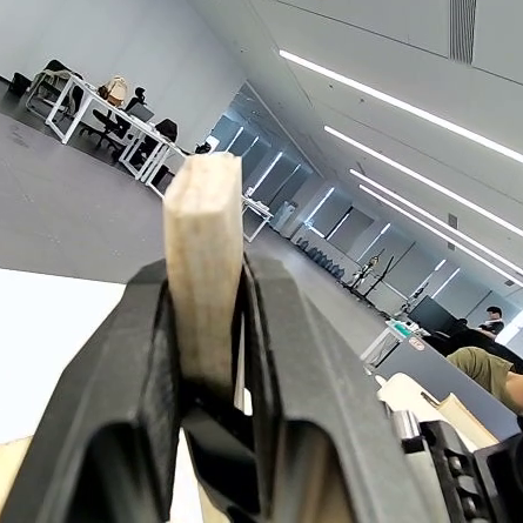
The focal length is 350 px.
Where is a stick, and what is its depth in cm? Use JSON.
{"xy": [202, 196], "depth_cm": 6.8}
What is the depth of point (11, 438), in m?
0.299
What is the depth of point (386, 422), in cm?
5.8
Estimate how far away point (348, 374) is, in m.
0.060
